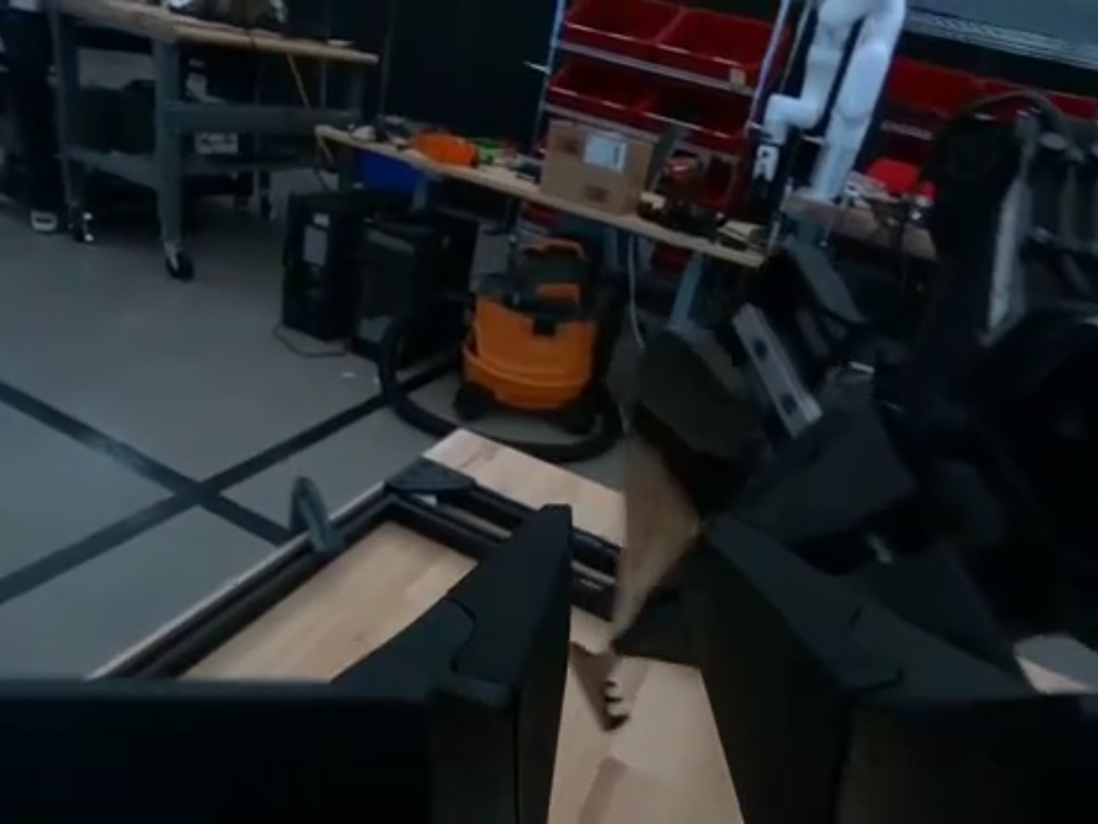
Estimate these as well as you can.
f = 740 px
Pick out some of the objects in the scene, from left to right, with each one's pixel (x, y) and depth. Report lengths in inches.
1. workbench: [165, 172], 121.6 in
2. blue plastic bin: [374, 170], 128.8 in
3. black rectangular frame: [438, 502], 25.1 in
4. orange shop vacuum: [538, 342], 98.1 in
5. cardboard box: [607, 170], 97.8 in
6. red plastic bin: [618, 94], 149.6 in
7. workbench: [666, 765], 18.4 in
8. red plastic bin: [712, 120], 144.9 in
9. red plastic bin: [719, 46], 142.6 in

